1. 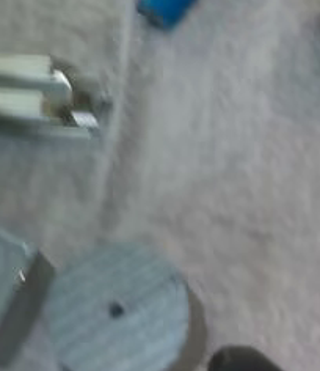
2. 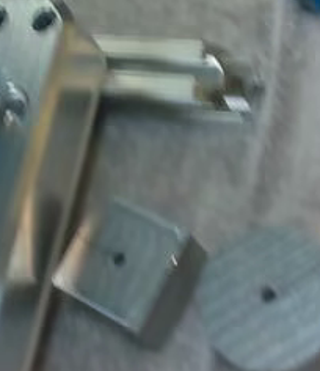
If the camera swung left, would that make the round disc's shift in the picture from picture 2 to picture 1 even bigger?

no

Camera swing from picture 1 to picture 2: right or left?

left

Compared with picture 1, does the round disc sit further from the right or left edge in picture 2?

left

